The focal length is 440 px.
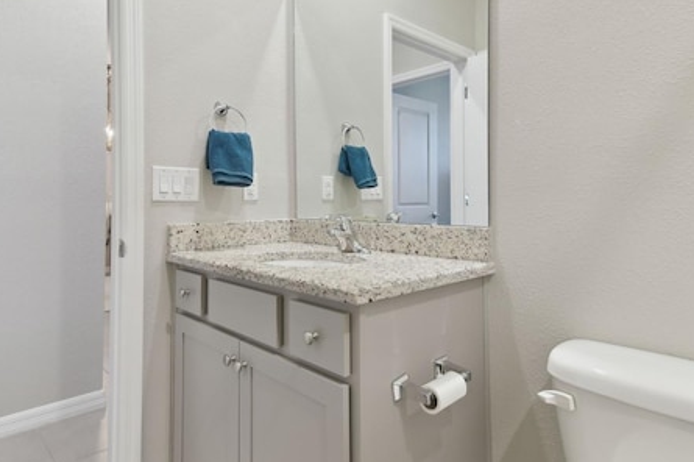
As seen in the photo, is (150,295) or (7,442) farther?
(7,442)

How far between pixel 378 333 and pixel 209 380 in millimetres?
691

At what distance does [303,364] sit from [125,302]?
75 centimetres

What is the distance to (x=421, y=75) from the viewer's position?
1439 millimetres

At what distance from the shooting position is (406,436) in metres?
1.02

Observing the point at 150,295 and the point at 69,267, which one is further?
the point at 69,267

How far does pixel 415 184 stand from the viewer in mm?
1490

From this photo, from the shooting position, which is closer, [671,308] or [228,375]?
[671,308]

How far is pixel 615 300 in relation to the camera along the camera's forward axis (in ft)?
3.45

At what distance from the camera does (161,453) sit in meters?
1.58

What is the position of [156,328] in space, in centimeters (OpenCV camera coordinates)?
(-67, 34, 155)

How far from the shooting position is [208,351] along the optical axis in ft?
4.54

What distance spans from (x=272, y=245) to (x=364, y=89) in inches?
28.1

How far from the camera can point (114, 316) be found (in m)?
1.47

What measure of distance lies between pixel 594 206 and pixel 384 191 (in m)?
0.71

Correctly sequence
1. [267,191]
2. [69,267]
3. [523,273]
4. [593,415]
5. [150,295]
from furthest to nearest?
1. [69,267]
2. [267,191]
3. [150,295]
4. [523,273]
5. [593,415]

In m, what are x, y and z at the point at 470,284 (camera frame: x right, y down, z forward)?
(0.34, 0.14, 1.22)

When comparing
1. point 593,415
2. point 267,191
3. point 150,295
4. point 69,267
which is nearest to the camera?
point 593,415

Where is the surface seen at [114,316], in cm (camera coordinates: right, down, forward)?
(-77, 28, 147)

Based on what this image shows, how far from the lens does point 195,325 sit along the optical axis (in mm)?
1440

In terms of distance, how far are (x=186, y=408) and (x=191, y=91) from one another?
111 cm

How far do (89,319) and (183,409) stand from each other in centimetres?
116

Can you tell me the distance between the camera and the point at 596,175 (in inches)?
41.9
